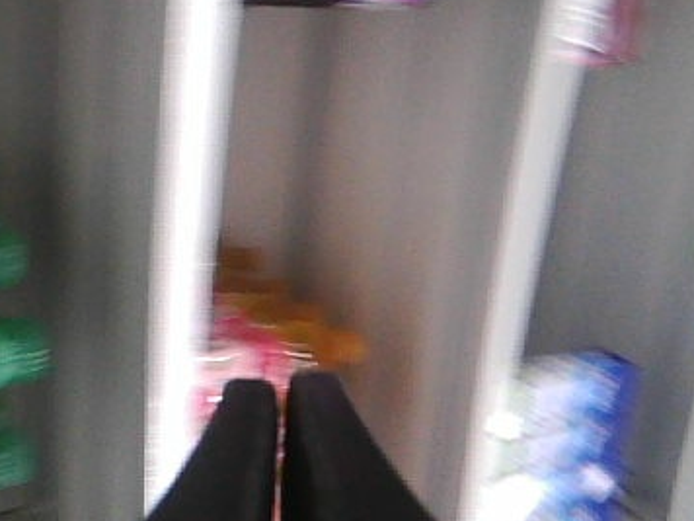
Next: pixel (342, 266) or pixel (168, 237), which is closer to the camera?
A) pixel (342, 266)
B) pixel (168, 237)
B
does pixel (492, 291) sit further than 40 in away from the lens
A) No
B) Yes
A
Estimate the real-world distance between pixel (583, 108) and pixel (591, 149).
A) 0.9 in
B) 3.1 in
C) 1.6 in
C
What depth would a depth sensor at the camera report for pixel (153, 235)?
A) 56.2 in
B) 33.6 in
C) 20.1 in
C
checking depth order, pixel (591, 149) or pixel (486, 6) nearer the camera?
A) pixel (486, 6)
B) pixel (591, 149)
A
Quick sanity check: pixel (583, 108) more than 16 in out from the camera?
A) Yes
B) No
A
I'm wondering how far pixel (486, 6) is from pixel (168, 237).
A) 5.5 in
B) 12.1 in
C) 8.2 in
B
